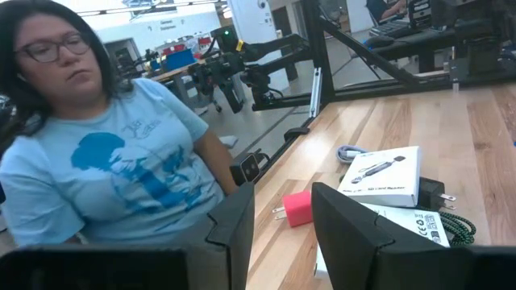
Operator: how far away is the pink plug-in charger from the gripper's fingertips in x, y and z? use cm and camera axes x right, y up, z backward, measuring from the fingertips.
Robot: (3.9, -5.4, -23.4)
